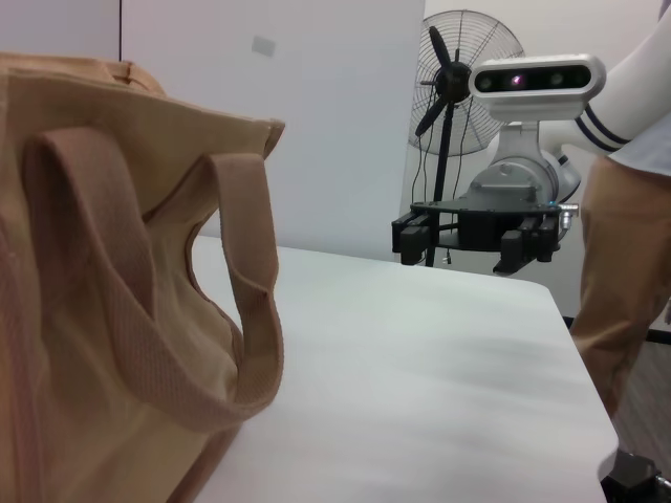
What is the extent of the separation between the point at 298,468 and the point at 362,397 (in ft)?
0.356

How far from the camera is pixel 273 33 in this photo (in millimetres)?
855

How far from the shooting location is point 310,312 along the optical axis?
0.670 m

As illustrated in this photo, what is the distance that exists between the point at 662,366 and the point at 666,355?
4.20 inches

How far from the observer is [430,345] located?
2.002ft

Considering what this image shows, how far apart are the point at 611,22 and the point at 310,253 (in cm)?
177.3

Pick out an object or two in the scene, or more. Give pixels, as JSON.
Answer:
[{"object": "fan", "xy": [461, 74]}]

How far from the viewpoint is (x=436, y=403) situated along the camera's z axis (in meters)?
0.500

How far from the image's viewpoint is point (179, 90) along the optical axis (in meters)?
0.896

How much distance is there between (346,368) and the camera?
54.7 centimetres

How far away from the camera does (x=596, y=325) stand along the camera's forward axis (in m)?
1.287

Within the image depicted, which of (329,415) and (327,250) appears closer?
(329,415)

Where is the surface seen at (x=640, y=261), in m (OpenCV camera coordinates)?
(0.581, 0.013, 1.203)

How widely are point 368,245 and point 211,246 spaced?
0.222 m

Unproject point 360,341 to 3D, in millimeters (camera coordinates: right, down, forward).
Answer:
(30, 83, 605)

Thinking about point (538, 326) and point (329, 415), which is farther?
point (538, 326)

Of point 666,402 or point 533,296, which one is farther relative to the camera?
point 666,402

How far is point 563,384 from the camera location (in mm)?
552
